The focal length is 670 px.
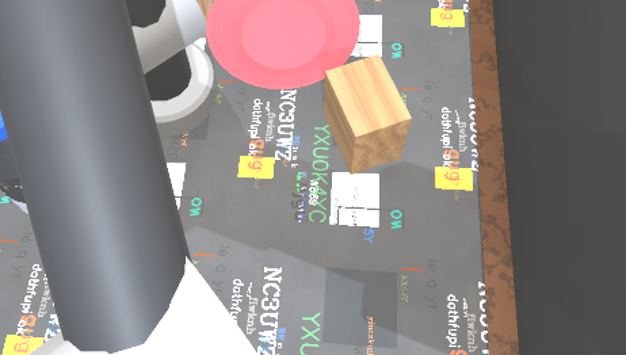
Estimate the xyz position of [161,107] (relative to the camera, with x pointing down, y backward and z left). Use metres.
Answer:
(-0.061, -0.573, 0.132)

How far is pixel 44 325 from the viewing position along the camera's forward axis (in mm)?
530

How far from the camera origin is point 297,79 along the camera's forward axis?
60.8 cm

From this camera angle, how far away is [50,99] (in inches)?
8.54

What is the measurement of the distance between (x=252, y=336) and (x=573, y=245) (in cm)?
70.1

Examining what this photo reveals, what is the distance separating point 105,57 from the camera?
22.3 cm

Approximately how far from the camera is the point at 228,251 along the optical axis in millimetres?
557

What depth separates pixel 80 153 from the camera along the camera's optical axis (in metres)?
0.221

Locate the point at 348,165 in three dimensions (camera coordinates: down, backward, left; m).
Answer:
(-0.010, -0.580, -0.030)

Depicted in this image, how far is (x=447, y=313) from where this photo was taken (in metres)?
0.538

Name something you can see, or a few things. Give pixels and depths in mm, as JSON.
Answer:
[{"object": "block", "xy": [365, 114], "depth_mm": 528}]

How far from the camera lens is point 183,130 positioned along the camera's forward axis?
0.594 meters
